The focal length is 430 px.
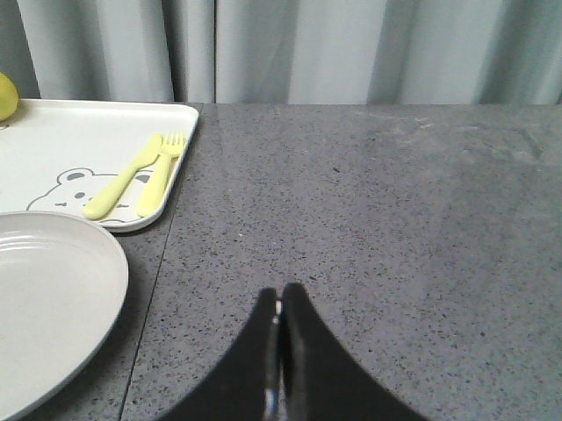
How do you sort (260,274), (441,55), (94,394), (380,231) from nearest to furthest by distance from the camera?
(94,394)
(260,274)
(380,231)
(441,55)

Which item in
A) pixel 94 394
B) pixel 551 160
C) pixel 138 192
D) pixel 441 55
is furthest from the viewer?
pixel 441 55

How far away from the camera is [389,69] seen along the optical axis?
0.65m

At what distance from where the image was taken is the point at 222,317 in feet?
1.03

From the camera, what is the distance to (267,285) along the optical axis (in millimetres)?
339

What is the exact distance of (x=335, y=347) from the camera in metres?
0.08

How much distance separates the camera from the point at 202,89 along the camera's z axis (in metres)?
0.64

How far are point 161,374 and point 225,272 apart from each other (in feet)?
0.32

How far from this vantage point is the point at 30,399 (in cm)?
22.9

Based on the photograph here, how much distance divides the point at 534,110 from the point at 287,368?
70.1 centimetres

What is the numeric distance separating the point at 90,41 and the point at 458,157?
20.49 inches

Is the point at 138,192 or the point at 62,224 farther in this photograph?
the point at 138,192

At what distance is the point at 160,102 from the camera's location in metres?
0.64

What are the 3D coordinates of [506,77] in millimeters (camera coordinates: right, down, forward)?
(353, -190, 677)

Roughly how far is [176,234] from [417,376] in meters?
0.23

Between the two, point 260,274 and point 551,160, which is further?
point 551,160

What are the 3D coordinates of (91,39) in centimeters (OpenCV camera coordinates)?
(-26.2, -22.6, 61.4)

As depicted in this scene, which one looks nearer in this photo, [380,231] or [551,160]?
[380,231]

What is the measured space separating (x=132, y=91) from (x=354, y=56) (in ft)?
1.07

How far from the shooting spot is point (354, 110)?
2.084ft

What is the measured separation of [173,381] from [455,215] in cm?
30.2

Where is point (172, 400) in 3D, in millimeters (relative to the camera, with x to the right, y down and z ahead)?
(-63, 120, 261)

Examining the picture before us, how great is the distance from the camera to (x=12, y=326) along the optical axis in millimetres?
301
